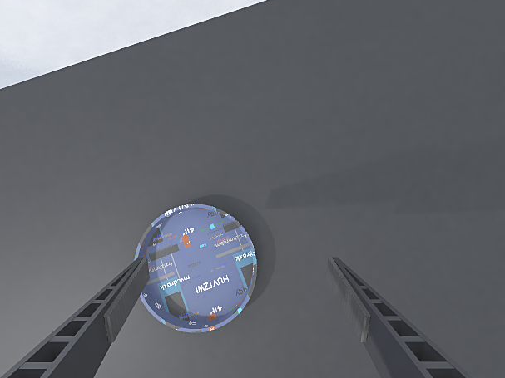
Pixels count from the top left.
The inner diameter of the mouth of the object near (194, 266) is 3 in.
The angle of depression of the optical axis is 83 deg.
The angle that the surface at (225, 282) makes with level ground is 0 deg.
